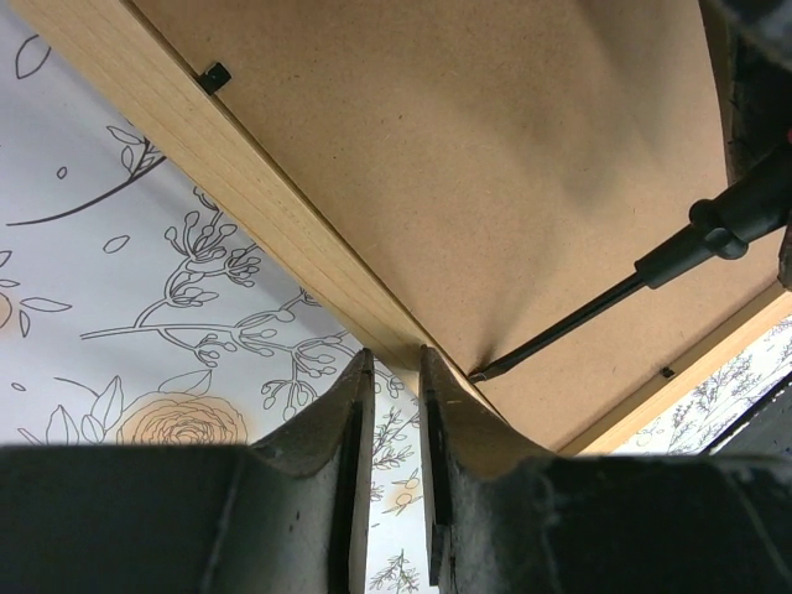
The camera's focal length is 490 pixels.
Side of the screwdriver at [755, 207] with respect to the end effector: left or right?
right
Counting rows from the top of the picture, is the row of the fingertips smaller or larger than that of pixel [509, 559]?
smaller
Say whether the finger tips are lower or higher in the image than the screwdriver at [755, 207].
lower
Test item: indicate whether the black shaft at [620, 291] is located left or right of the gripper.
right
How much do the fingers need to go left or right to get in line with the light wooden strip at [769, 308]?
15.4 cm right
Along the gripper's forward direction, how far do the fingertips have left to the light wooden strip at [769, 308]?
~4.4 cm
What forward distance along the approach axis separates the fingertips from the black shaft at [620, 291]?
~0.5 cm
